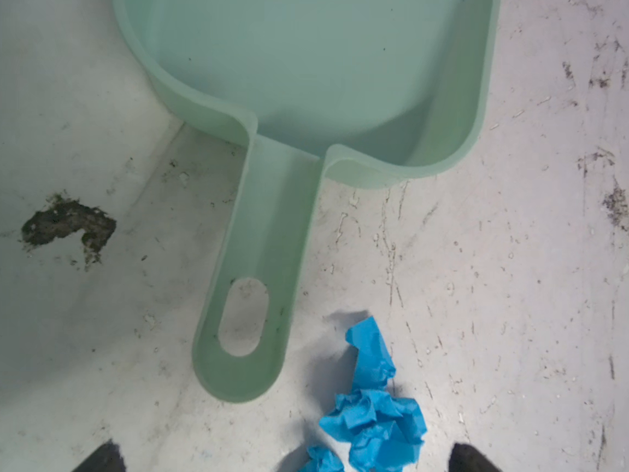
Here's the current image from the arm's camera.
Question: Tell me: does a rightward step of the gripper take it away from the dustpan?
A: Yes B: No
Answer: B

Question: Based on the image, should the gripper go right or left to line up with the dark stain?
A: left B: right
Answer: A

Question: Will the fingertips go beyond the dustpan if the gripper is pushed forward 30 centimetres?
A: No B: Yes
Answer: B

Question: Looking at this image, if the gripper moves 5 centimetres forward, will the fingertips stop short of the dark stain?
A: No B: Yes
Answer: B

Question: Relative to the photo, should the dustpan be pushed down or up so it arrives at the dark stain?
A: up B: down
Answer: B

